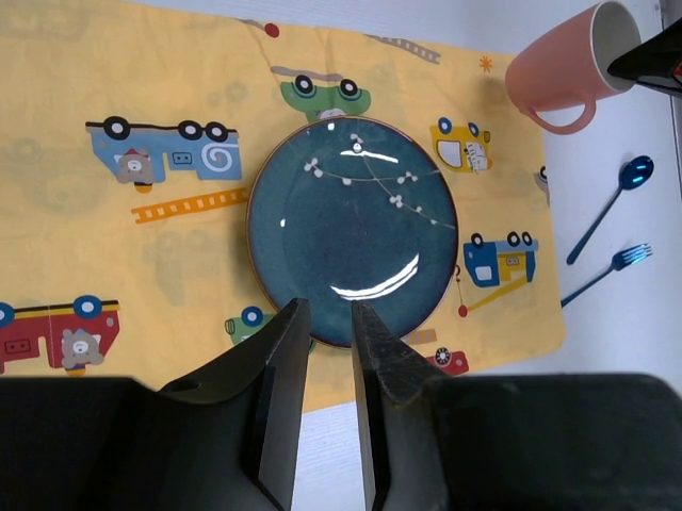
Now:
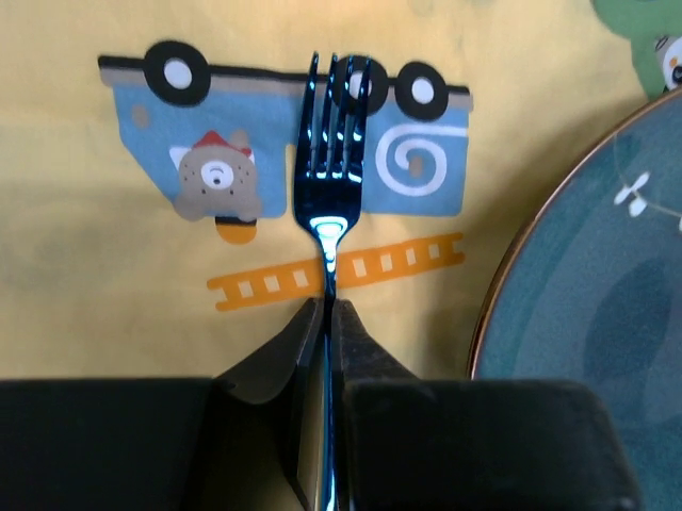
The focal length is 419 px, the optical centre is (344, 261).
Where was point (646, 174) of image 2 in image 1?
[315, 158]
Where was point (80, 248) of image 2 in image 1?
[75, 195]
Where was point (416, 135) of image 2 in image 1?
[217, 147]
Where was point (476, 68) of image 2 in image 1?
[239, 123]
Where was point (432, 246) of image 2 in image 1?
[232, 194]
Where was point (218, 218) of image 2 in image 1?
[135, 183]
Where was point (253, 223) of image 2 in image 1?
[150, 184]
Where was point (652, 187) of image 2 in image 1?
[322, 165]
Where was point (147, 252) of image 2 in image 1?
[105, 197]
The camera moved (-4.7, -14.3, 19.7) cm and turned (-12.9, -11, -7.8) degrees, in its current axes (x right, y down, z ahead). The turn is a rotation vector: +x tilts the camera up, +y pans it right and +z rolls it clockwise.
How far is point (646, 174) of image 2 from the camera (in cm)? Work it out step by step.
Match in image 1: (315, 158)
Lens distortion: small
With the camera's turn undone = (315, 158) rotated by (12.9, 11, 7.8) degrees = (419, 51)
Disparity in x = 419 − 646 = -227 px
Pixels from centre = 419 − 344 = 75 px
Depth = (focal length × move right − pixels from centre × move ahead) ÷ disparity = (419 × (-4.7) − 75 × 19.7) ÷ (-227) = (-1969.3 − 1477.5) ÷ (-227) = -3446.8 ÷ (-227) = 15.2 cm
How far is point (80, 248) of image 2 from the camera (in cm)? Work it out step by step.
Match in image 1: (75, 195)
Lens distortion: small
With the camera's turn undone = (75, 195) rotated by (12.9, 11, 7.8) degrees = (180, 74)
Disparity in y = 74 − 248 = -174 px
Pixels from centre = 74 − 261 = -187 px
Depth = (focal length × move down − pixels from centre × move ahead) ÷ disparity = (419 × (-14.3) − (-187) × 19.7) ÷ (-174) = (-5991.7 − (-3683.9)) ÷ (-174) = -2307.8 ÷ (-174) = 13.3 cm
